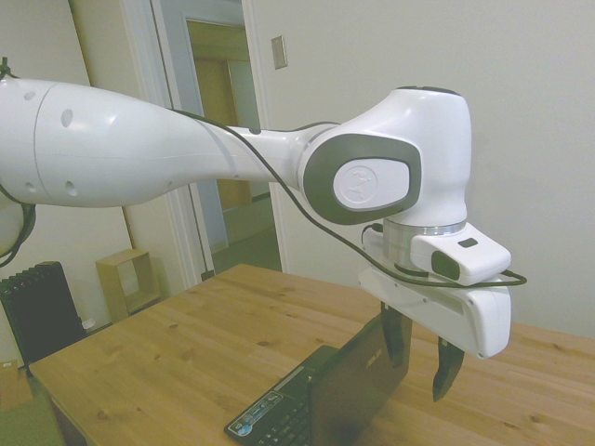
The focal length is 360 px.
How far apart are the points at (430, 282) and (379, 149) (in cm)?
15.7
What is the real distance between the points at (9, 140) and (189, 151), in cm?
14.6
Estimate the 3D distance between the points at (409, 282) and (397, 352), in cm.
12.4
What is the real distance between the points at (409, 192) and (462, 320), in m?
0.138
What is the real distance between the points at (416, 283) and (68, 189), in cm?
34.9
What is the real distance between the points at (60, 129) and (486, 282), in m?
0.383
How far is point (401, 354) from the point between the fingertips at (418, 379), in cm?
3.9
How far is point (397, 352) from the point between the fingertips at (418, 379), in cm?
4.1
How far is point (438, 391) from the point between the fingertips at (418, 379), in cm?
4.4
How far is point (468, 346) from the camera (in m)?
0.354
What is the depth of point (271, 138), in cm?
42.7
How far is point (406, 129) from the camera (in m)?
0.330
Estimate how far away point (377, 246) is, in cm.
44.8
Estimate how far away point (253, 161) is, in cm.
42.4
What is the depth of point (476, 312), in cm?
33.0
